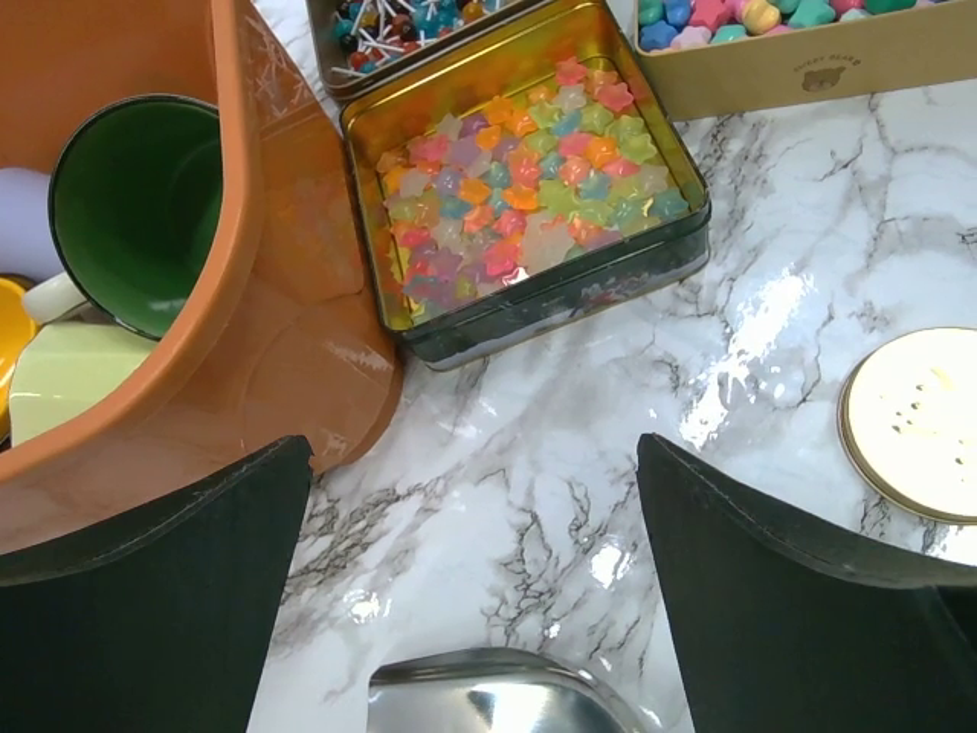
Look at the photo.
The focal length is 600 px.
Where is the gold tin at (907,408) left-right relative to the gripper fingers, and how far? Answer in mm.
right 185 millimeters
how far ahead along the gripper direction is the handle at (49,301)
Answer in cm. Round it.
11 centimeters
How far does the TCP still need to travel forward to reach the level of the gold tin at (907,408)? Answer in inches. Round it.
3 inches
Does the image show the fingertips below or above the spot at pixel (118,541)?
above
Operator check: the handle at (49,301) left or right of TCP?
left
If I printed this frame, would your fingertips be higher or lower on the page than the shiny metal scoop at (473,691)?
higher
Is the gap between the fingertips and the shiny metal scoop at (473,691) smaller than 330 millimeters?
yes
